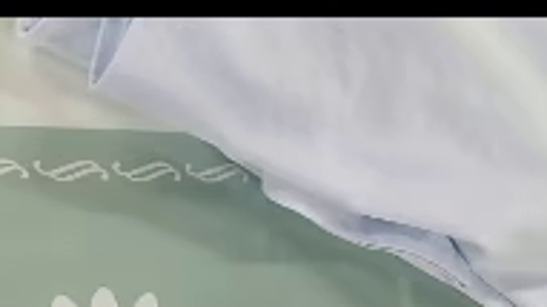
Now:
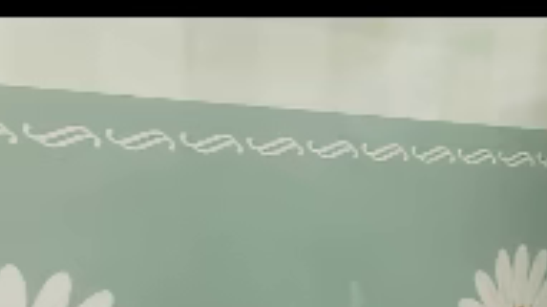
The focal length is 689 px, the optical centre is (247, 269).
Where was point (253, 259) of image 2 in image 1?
[324, 281]
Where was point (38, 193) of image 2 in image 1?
[128, 223]
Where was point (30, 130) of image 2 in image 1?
[119, 167]
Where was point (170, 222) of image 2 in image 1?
[246, 247]
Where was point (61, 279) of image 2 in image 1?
[148, 300]
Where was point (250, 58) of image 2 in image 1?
[314, 96]
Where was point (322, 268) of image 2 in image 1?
[391, 289]
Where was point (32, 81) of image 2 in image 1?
[121, 125]
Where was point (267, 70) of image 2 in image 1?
[330, 105]
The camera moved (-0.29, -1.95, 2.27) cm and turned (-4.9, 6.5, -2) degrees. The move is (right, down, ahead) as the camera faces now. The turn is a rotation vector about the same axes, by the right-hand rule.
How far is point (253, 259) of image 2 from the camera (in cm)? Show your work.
Match in image 1: (324, 281)
Lens distortion: small
With the camera's turn undone = (324, 281) rotated by (4.9, -6.5, 2) degrees = (246, 223)
Parallax in y = 223 − 259 = -36 px
Pixels from centre = 223 − 269 = -46 px
Depth = (focal length × move down − pixels from centre × move ahead) / parallax = (689 × (-1.95) − (-46) × 2.27) / (-36) = (-1343.55 − (-104.42)) / (-36) = -1239.13 / (-36) = 34.4 cm
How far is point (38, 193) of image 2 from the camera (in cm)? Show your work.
Match in image 1: (128, 223)
Lens distortion: small
With the camera's turn undone = (128, 223) rotated by (4.9, -6.5, 2) degrees = (47, 156)
Parallax in y = 156 − 193 = -37 px
Pixels from centre = 156 − 269 = -113 px
Depth = (focal length × move down − pixels from centre × move ahead) / parallax = (689 × (-1.95) − (-113) × 2.27) / (-37) = (-1343.55 − (-256.51)) / (-37) = -1087.04 / (-37) = 29.4 cm
